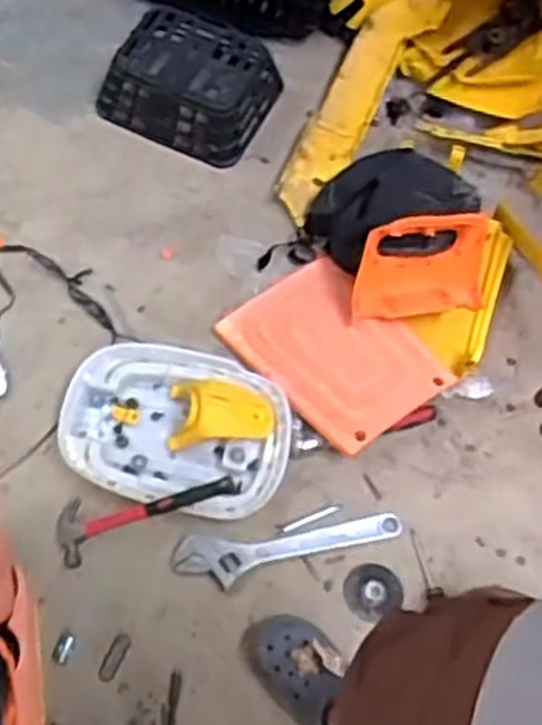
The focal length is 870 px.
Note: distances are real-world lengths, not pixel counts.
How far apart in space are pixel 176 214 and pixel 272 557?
2.122ft

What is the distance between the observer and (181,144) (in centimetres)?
165.9

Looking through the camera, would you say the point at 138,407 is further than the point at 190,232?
No

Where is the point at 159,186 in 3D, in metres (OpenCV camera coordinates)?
(-0.206, -0.322, 1.601)

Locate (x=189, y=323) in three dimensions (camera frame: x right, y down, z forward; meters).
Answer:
(-0.144, -0.066, 1.509)

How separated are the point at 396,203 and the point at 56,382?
646 millimetres

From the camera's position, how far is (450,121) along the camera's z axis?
5.783 ft

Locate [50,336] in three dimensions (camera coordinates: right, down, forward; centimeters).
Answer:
(-37.7, -4.5, 145.8)

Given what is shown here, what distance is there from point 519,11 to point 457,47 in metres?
0.15

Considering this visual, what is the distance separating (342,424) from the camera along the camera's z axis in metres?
1.38

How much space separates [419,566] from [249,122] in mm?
866

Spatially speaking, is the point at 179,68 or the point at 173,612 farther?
the point at 179,68

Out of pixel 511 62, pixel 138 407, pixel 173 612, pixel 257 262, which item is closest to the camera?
pixel 173 612

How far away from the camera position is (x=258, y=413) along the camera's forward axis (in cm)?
138.2

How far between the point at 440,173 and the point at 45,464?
85.4 centimetres

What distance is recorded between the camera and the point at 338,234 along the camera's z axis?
5.040 ft

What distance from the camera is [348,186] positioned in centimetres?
157.5

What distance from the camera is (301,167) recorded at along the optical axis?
5.447ft

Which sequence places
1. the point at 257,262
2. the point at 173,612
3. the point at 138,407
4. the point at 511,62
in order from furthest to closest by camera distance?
the point at 511,62 > the point at 257,262 > the point at 138,407 > the point at 173,612

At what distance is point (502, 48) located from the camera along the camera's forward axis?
1.85 metres

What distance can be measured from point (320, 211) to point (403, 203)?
0.15 meters

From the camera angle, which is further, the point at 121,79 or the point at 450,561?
the point at 121,79

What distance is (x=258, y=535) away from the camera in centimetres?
133.0
